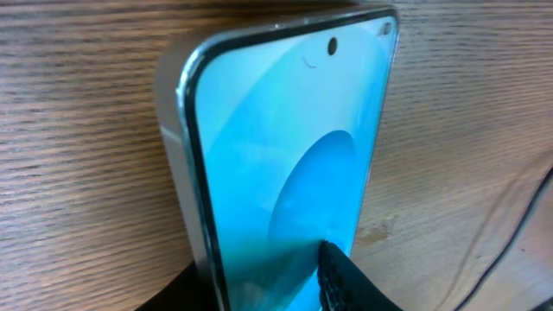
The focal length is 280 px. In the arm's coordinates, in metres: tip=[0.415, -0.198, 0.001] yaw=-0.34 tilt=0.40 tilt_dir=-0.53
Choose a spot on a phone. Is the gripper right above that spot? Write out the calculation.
Phone: at (271, 87)
Spot straight below the gripper: (274, 255)
Gap right in the picture ~ -0.002 m
Gap up in the picture ~ 0.061 m
Picture right, in the arm's axes = (cos(yaw), sin(yaw)) = (cos(-0.34), sin(-0.34)) = (0.943, -0.333)
Picture up, in the arm's axes = (-sin(yaw), cos(yaw)) = (0.333, 0.943)
Move = gap right * picture right + gap up * picture up = -0.002 * (0.943, -0.333) + 0.061 * (0.333, 0.943) = (0.018, 0.058) m
Target = tip + move = (0.415, -0.198) + (0.018, 0.058) = (0.433, -0.140) m
Length of the move = sqrt(0.018**2 + 0.058**2) = 0.061 m
Lined up (within 0.02 m)? 0.061 >= 0.02, so no
